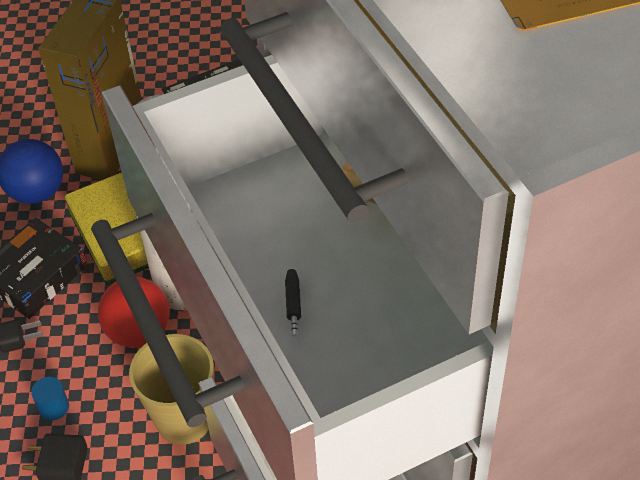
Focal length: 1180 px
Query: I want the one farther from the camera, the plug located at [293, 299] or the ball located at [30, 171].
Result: the ball
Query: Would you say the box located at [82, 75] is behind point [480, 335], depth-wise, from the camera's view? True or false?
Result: True
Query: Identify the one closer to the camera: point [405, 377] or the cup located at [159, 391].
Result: Looks like point [405, 377].
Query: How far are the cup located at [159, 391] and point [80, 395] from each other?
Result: I get 8.3 centimeters.
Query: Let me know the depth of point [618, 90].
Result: About 50.1 centimeters.
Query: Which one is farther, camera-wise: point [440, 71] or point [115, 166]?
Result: Point [115, 166] is farther.
